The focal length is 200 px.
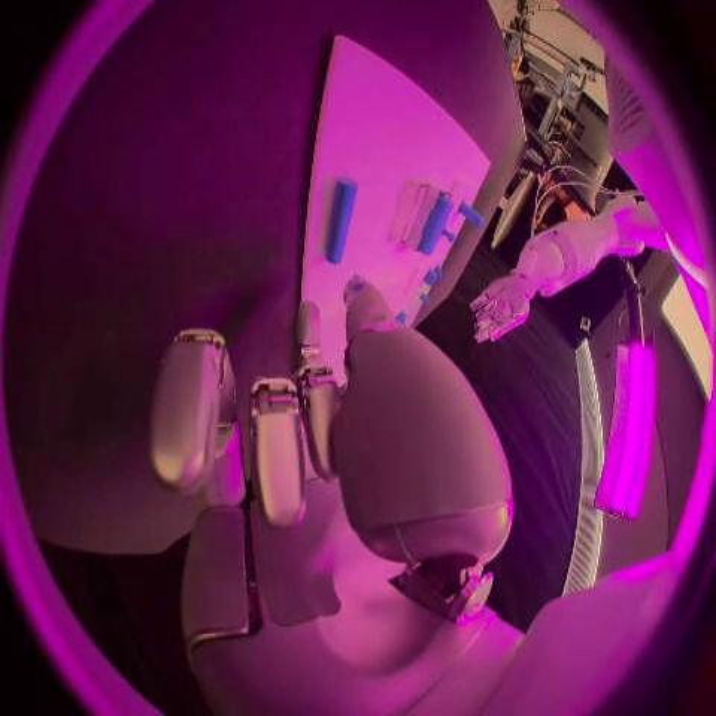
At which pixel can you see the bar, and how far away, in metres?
(342, 220), 0.119 metres

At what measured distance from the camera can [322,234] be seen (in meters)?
0.135

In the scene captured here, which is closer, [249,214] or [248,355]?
[249,214]

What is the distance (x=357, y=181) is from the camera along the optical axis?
12.5cm

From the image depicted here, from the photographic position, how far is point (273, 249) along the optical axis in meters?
0.117

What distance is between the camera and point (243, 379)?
170mm

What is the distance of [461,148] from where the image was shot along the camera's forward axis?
0.177 metres

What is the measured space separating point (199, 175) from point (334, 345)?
20.6 cm

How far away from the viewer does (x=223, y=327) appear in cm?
12.1

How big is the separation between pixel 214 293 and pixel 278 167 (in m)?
0.068

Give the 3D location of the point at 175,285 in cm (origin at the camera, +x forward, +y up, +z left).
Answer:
(8.1, 3.0, 9.5)

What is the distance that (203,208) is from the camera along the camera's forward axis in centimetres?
7.0

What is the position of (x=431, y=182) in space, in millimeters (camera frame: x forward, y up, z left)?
(185, 157, -90)

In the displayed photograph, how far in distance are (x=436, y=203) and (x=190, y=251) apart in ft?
0.725

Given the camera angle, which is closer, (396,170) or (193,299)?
(193,299)

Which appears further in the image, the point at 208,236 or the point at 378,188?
the point at 378,188

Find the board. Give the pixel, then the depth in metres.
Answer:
(387, 148), 0.120 metres

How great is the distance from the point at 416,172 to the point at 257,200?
0.154m

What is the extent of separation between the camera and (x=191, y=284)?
88 millimetres
